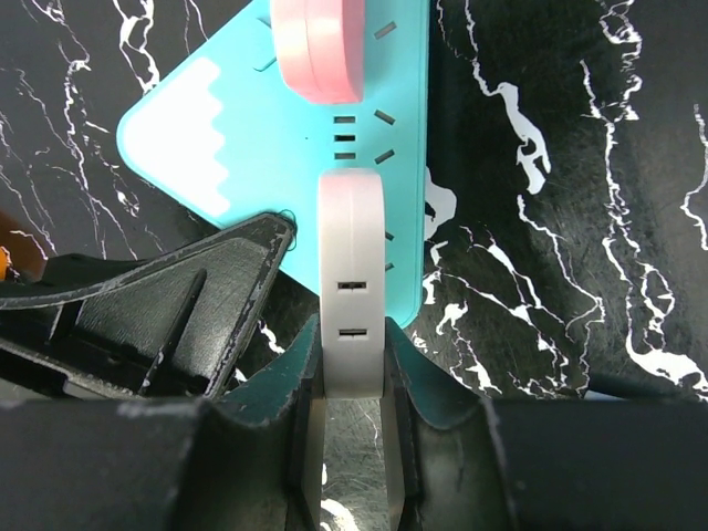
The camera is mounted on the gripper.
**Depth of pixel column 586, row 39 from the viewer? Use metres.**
It's 0.181 m away.

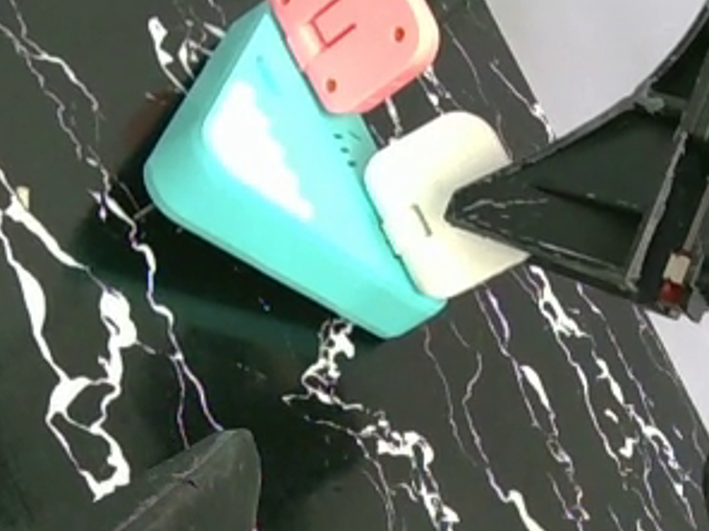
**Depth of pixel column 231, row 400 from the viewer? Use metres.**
It's 0.346 m away.

